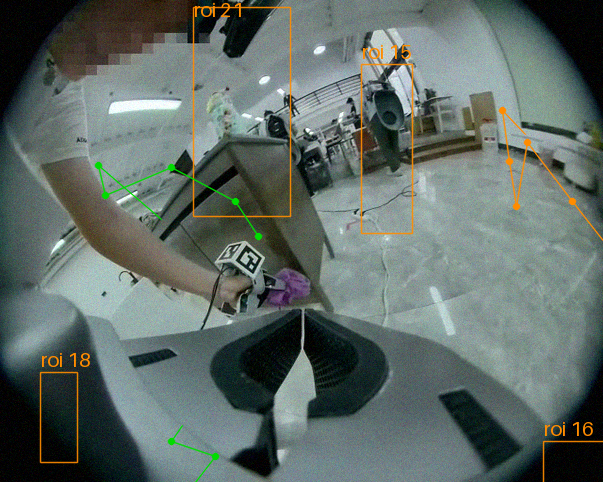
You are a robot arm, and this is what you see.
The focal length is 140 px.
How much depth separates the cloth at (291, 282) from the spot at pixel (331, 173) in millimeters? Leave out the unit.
2298
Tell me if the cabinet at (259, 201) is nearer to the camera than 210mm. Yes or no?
No
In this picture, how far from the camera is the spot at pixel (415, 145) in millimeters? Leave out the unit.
1844
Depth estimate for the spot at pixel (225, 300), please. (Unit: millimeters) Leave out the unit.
279
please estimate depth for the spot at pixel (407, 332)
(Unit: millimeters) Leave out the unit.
401
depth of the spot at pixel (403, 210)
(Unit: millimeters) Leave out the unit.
981
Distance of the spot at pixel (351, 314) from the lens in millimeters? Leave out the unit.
571
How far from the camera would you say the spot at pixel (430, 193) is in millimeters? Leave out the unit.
972
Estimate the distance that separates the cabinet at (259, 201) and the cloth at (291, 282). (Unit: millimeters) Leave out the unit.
245
